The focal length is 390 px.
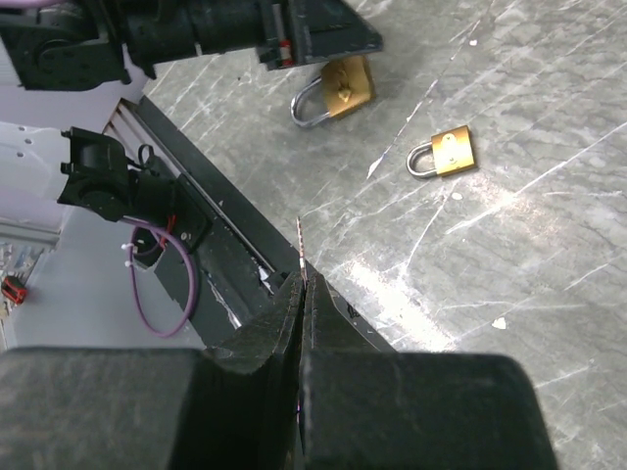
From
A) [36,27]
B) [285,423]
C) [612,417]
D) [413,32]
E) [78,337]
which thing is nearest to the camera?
[285,423]

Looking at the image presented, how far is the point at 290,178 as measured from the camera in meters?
0.43

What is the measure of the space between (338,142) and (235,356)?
1.171ft

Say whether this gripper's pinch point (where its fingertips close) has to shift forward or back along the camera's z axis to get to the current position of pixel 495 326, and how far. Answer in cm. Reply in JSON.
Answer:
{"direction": "forward", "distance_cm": 13.6}

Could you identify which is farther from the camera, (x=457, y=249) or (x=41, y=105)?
(x=41, y=105)

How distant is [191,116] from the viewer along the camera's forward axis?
0.57 metres

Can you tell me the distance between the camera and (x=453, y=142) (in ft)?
1.06

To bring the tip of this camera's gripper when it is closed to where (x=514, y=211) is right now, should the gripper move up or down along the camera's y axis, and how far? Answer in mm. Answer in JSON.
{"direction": "up", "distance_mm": 35}

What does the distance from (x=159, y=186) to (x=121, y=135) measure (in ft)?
0.83

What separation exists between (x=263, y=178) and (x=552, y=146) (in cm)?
29.7

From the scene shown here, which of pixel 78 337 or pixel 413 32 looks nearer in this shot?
pixel 413 32

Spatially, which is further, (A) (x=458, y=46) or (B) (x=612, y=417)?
(A) (x=458, y=46)

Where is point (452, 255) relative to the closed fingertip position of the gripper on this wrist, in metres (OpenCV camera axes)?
(0.113, 0.000, 0.165)

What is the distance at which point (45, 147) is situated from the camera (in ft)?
1.29

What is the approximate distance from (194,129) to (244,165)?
13.7cm

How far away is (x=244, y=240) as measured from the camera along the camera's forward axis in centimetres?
45.7

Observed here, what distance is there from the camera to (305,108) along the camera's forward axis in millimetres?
444

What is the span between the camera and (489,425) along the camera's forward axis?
0.03m

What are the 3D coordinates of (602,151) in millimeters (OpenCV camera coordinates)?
(199, -58, 270)

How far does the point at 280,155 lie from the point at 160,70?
0.36m

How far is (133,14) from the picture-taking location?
28.6 cm

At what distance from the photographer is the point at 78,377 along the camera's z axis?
33 millimetres

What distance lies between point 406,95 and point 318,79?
0.375ft

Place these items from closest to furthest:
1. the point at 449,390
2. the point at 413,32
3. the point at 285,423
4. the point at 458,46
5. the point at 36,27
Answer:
1. the point at 449,390
2. the point at 285,423
3. the point at 36,27
4. the point at 458,46
5. the point at 413,32

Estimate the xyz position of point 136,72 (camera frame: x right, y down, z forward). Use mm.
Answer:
(-329, -286, 682)

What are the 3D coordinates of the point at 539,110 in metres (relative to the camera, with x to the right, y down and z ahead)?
(0.171, -0.096, 0.299)

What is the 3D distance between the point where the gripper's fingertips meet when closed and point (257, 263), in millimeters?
294
